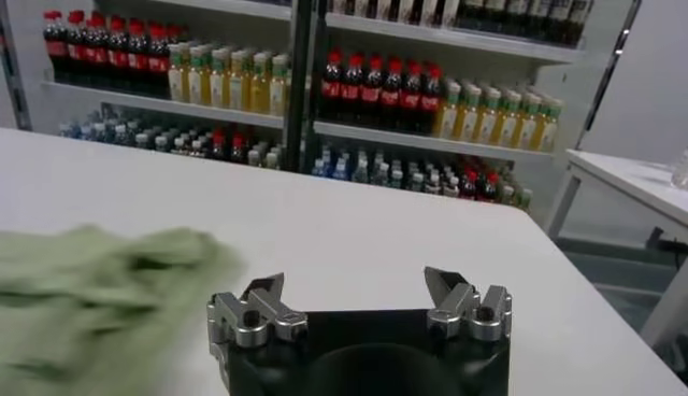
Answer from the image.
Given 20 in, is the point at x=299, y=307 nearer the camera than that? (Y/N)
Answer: Y.
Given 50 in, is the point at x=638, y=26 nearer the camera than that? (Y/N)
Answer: N.
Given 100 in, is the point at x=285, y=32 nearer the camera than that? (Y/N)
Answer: Y.
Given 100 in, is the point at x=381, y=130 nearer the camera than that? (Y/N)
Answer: Y.
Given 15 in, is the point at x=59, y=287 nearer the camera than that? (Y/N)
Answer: Y.
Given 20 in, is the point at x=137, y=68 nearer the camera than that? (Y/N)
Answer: N.
